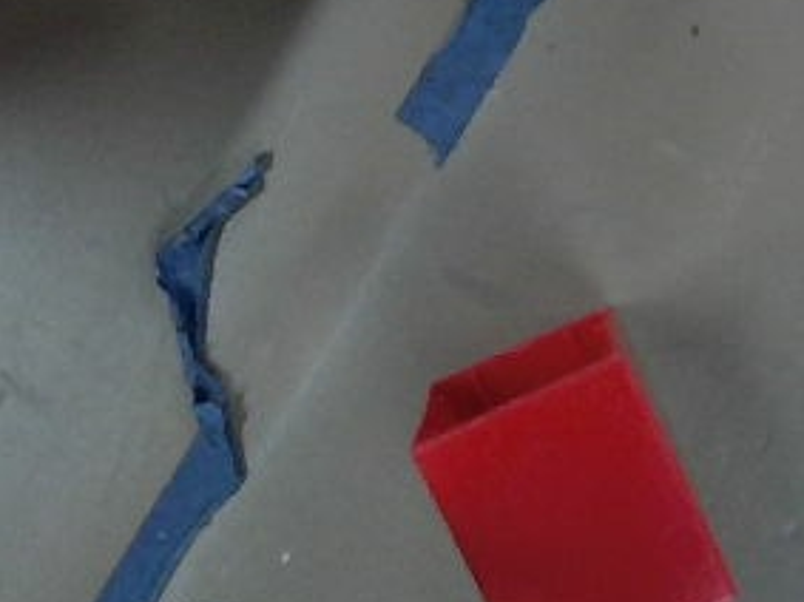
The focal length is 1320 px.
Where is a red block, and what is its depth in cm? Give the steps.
Position in the image: (544, 452)
Edge pixels: (486, 600), (698, 503)
Size in the image = √((698 - 486)² + (600 - 503)²) = 233 px
Real size ≈ 3.1 cm
Distance = focal length · real size / size in the image = 1320 · 3.1 / 233 = 17.6 cm
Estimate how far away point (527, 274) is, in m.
0.203
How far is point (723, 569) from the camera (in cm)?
17.4
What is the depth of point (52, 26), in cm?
19.9
